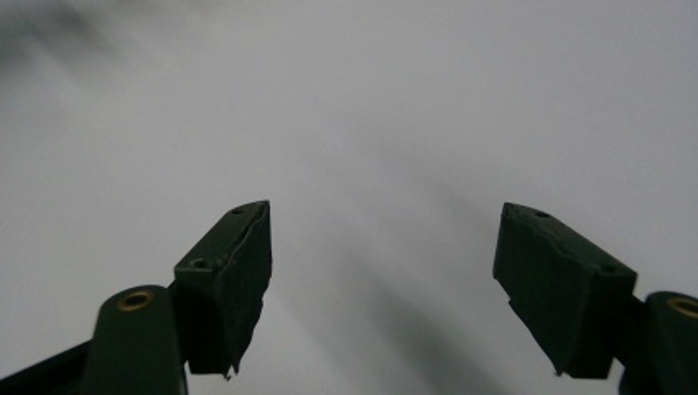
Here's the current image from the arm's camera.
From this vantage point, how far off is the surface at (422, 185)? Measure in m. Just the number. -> 0.179
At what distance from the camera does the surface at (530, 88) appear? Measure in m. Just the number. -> 0.198
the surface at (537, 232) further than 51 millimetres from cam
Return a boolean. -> True
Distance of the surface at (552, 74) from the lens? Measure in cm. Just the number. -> 20.1
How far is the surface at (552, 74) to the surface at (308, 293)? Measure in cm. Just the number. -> 17.9
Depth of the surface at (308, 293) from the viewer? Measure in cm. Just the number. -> 16.1
